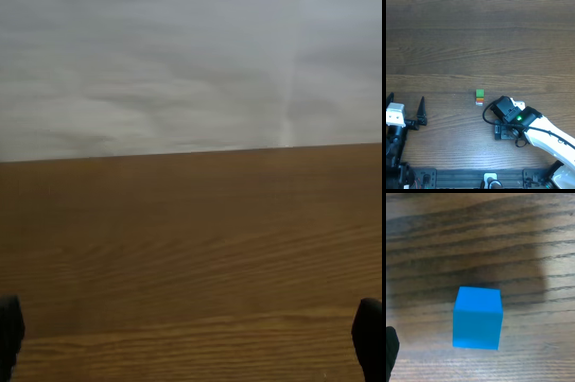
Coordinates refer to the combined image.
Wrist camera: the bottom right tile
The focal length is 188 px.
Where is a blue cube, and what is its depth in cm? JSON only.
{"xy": [478, 318], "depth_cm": 9.6}
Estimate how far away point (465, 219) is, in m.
0.102
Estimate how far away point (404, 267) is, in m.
0.112
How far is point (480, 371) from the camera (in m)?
0.147
